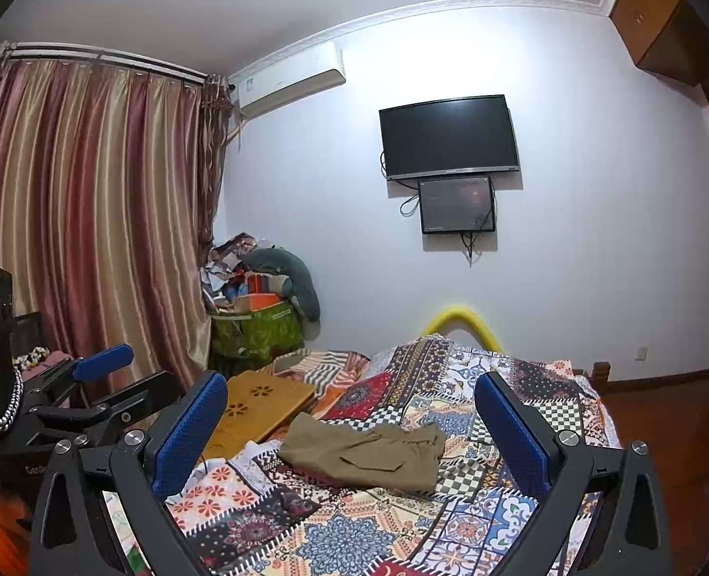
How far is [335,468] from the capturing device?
17.89 inches

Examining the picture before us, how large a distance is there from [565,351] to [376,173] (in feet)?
4.966

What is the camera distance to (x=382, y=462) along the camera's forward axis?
0.445 metres

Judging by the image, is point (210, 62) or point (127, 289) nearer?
point (127, 289)

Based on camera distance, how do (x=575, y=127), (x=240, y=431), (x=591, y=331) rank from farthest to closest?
(x=591, y=331) > (x=575, y=127) > (x=240, y=431)

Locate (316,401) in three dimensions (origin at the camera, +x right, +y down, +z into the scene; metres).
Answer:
(-0.134, 0.403, 0.996)

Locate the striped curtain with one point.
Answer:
[94,214]

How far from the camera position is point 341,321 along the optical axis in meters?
1.902

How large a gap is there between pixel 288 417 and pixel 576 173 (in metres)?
1.740

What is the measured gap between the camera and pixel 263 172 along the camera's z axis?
1.970 m

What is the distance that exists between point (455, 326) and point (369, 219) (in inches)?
30.97

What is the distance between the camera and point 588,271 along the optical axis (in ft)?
4.041

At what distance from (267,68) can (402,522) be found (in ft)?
8.300

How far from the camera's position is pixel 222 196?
2166 millimetres

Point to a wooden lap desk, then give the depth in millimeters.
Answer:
(257,406), 837 millimeters

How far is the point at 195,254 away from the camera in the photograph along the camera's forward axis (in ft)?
5.963

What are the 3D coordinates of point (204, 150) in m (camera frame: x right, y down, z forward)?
(-1.111, -1.029, 1.842)

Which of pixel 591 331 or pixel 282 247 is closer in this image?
pixel 591 331

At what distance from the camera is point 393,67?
4.742 ft
